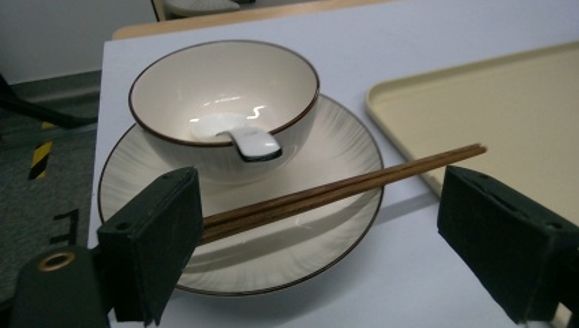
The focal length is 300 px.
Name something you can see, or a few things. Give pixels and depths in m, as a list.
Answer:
- white spoon (256, 144): 0.124 m
- chopsticks (342, 190): 0.171 m

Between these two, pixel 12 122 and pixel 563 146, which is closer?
pixel 563 146

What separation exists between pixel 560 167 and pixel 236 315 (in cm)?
26.8

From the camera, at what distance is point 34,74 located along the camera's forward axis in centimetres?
116.6

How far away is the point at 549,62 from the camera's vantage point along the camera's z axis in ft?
1.133

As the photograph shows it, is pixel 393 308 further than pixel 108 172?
No

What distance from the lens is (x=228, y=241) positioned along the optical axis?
183 millimetres

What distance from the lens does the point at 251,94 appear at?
9.22 inches

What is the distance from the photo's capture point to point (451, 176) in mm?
89

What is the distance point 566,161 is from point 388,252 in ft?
0.590

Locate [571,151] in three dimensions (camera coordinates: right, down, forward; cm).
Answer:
(23.7, -1.1, 24.7)

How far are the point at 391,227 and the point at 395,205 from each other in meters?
0.019

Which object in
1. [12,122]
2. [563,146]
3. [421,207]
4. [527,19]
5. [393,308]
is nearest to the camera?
[393,308]

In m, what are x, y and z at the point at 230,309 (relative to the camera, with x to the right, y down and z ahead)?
(-0.033, 0.080, 0.163)

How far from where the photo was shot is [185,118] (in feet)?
0.689

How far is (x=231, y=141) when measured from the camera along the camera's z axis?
14.5 cm

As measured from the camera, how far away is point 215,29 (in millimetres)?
394

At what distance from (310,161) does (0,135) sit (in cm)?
151.3
